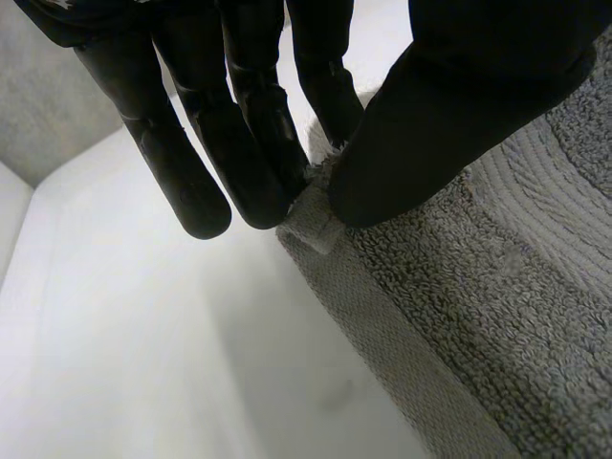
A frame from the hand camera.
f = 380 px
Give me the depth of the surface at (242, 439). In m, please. about 0.170 m
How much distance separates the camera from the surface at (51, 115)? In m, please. about 0.550 m
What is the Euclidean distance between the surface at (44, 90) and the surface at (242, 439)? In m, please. about 0.582 m
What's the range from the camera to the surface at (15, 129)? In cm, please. about 54.1 cm
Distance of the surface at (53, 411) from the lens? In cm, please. about 23.3 cm
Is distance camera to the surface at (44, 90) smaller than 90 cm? yep
